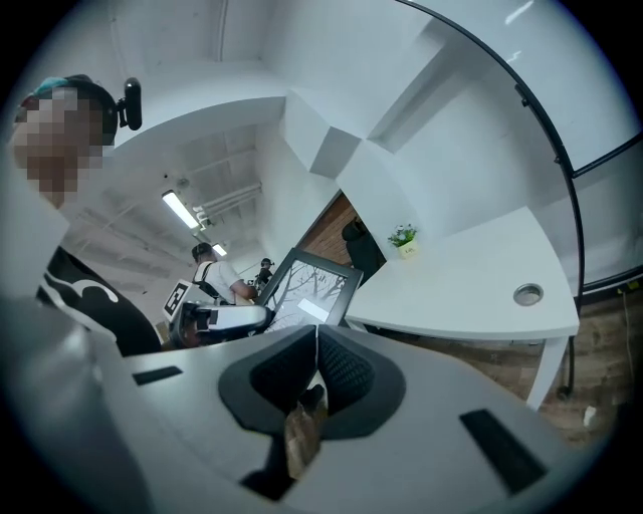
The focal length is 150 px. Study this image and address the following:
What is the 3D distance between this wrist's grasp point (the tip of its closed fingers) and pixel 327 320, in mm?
63

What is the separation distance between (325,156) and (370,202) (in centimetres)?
43.1

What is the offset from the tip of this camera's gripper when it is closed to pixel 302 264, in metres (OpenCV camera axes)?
(-0.020, -0.039, 0.107)

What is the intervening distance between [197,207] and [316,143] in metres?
2.49

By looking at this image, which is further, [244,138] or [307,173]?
[244,138]

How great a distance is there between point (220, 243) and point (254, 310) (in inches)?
199.60

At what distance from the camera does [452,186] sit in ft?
2.12

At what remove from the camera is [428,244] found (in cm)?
75.0

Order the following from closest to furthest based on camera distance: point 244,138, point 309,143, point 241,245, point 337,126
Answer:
1. point 337,126
2. point 309,143
3. point 244,138
4. point 241,245

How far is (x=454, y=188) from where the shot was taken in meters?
0.64

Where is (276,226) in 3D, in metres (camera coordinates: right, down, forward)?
(-0.941, -0.584, 3.077)

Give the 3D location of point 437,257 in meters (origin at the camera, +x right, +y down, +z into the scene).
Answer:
(0.494, 0.014, 0.561)

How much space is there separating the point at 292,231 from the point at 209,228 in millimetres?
2361

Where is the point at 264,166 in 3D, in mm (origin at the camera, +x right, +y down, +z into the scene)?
(-915, -1414, 2159)

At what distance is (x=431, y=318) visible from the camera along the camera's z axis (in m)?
0.31

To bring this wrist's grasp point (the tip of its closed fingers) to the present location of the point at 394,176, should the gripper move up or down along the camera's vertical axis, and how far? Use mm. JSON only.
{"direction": "up", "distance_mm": 491}

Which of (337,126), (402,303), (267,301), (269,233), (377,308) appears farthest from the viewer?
(269,233)

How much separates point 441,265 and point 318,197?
50.63 inches

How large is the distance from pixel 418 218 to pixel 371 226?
1.202ft

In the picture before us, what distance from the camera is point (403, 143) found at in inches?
28.76

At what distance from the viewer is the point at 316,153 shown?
89.0 cm

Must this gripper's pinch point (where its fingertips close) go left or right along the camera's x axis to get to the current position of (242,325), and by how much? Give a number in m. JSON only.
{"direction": "left", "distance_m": 0.084}

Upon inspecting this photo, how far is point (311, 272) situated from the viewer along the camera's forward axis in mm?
203

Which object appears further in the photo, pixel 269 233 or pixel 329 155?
pixel 269 233

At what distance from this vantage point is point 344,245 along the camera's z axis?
183.8 cm

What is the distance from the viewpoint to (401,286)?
1.820 ft

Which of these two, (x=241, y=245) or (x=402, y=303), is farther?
(x=241, y=245)
